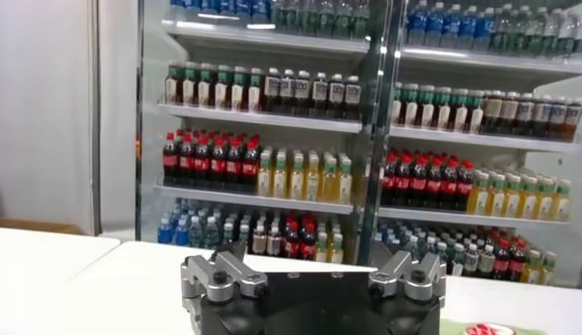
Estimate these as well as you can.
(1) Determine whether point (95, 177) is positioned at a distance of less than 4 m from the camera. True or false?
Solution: True
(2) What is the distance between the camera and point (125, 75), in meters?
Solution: 1.9
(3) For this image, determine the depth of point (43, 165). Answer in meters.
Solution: 2.0
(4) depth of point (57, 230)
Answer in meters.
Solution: 2.0
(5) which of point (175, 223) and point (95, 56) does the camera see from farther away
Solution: point (95, 56)
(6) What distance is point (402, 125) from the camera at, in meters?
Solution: 1.3
